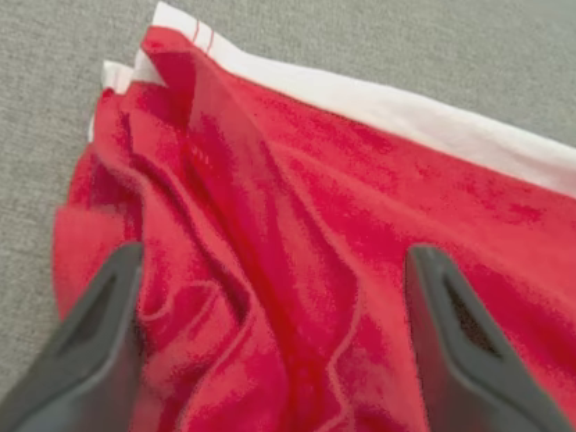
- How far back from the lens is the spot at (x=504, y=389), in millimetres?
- I'd say 79 mm.
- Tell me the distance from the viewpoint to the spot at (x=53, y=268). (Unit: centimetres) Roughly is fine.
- Approximately 15 cm.
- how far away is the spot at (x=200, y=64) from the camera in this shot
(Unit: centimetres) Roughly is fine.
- Around 17 cm.
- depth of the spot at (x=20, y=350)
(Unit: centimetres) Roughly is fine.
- Close to 14 cm.
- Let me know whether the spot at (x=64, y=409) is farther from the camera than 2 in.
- yes
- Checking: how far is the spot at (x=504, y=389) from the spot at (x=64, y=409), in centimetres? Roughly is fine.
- Just about 5 cm.
